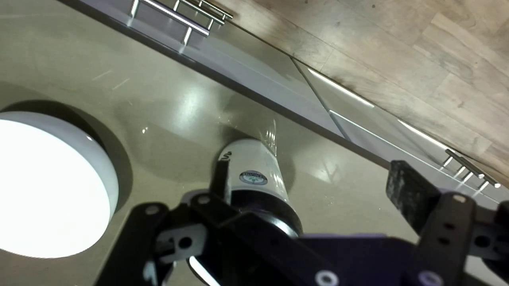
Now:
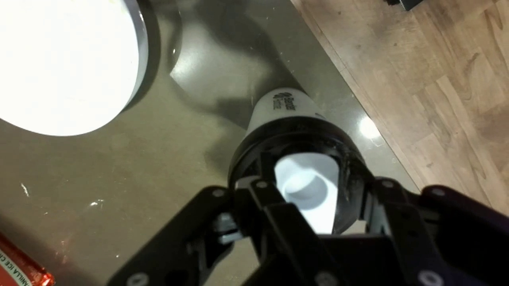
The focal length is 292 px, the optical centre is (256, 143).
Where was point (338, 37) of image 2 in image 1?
[315, 24]
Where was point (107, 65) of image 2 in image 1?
[83, 198]
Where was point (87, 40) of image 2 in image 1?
[61, 187]
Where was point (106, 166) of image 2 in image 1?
hidden
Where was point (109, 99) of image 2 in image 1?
[97, 220]
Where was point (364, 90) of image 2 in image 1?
[361, 62]
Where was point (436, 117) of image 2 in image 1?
[446, 56]
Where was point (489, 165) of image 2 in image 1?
out of view
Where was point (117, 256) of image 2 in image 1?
out of view
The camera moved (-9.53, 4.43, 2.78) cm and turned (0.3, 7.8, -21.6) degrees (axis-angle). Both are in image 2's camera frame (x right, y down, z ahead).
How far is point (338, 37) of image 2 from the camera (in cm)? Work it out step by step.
Same point in image 1: (315, 24)
Lens distortion: small
With the camera's turn undone = (315, 24) rotated by (-0.3, -7.8, 21.6) degrees = (313, 51)
Shift in x = 313 - 338 = -25 px
Pixels from centre = 313 - 256 = 57 px
Depth = (focal length × move right - pixels from centre × move ahead) / shift = (292 × (-9.53) - 57 × 2.78) / (-25) = (-2782.76 - 158.46) / (-25) = -2941.22 / (-25) = 117.6 cm
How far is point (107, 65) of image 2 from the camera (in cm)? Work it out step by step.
Same point in image 1: (83, 198)
Lens distortion: small
With the camera's turn undone = (83, 198) rotated by (-0.3, -7.8, 21.6) degrees = (15, 123)
Shift in x = 15 - 107 = -92 px
Pixels from centre = 15 - 256 = -241 px
Depth = (focal length × move right - pixels from centre × move ahead) / shift = (292 × (-9.53) - (-241) × 2.78) / (-92) = (-2782.76 - (-669.98)) / (-92) = -2112.78 / (-92) = 23.0 cm
